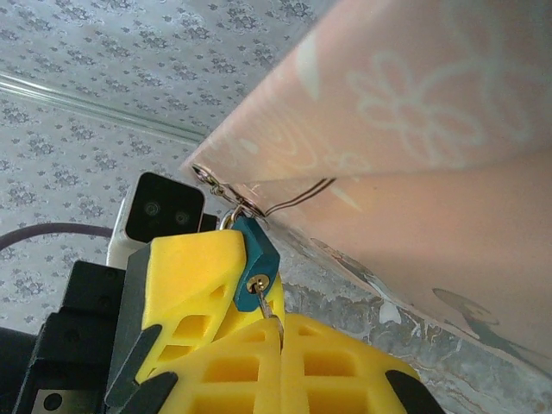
<question>Tell me how much more distant the point at [305, 277] is than the small teal metal padlock @ [254, 258].</question>
<answer>About 24.5 centimetres.</answer>
<question>Could you tell me how far apart the point at [462, 346] and the point at [223, 385] really are?</question>
<answer>About 16.1 centimetres.</answer>
<question>What's the camera's distance to the thin dark metal key @ [266, 309]?</question>
<answer>About 11.6 centimetres.</answer>
<question>How far does the camera sit from the point at [223, 385]?</question>
<answer>About 6.0 centimetres.</answer>
